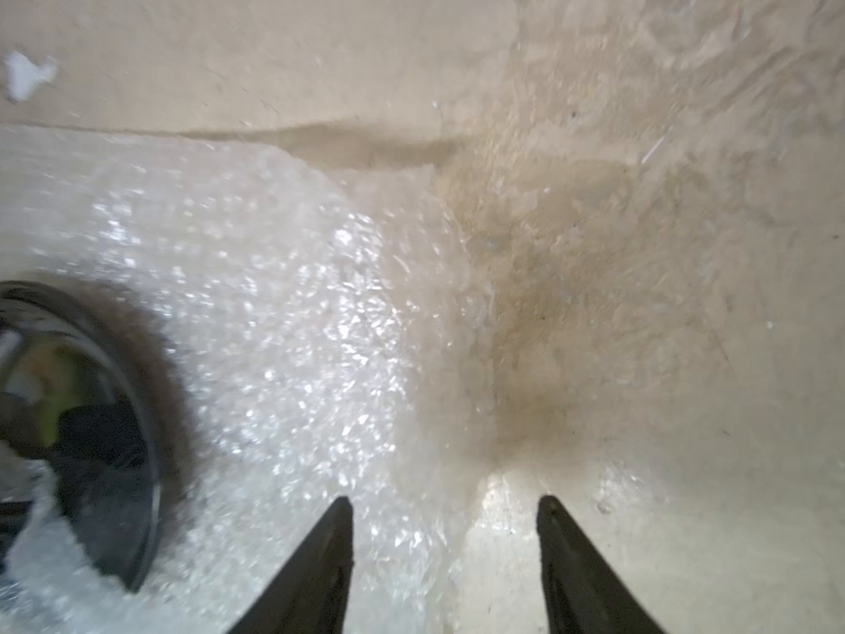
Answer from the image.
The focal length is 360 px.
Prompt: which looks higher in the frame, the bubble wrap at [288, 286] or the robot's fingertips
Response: The bubble wrap at [288, 286] is higher in the frame.

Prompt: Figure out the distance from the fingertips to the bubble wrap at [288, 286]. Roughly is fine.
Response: The gap between the jaw tips and the bubble wrap at [288, 286] is about 10 centimeters.

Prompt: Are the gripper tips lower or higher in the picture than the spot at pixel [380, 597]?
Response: In the picture, the gripper tips appear higher than the spot at pixel [380, 597].

